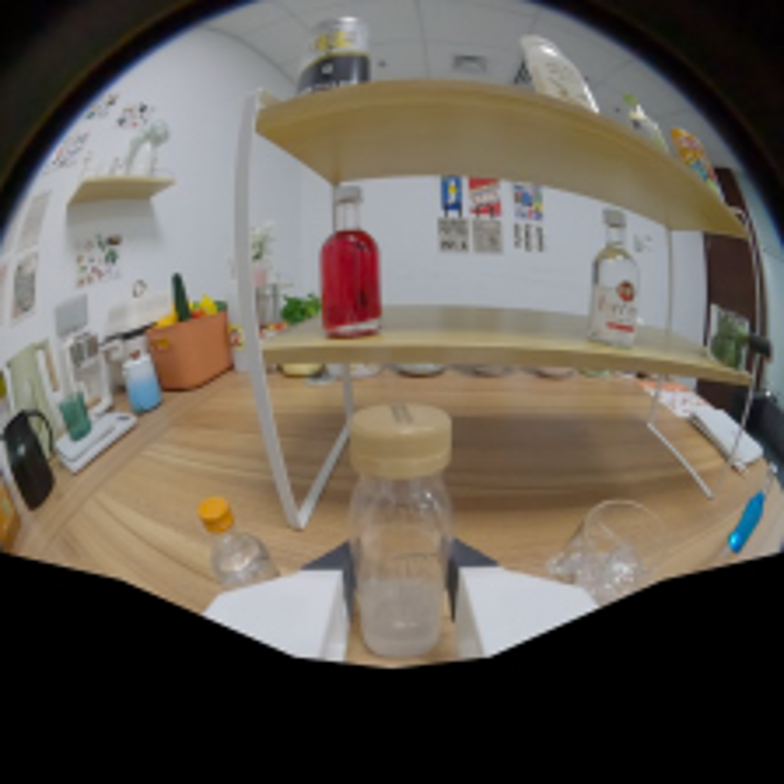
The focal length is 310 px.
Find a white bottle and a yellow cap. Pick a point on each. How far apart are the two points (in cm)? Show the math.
White bottle: at (617, 274), depth ≈ 14.5 cm
Yellow cap: at (400, 439), depth ≈ 9.2 cm
Difference across the image ≈ 16.9 cm
Depth difference = 14.5 - 9.2 = 5.3 cm
Distance = sqrt(difference across the image^2 + depth difference^2) = sqrt(16.9^2 + 5.3^2) = 17.7 cm
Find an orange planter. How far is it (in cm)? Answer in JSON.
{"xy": [187, 355], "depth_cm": 53.2}
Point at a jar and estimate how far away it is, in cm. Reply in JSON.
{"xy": [400, 509], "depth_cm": 9.6}
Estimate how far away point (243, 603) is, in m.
0.06
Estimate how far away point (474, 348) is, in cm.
16.0
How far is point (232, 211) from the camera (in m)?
1.07
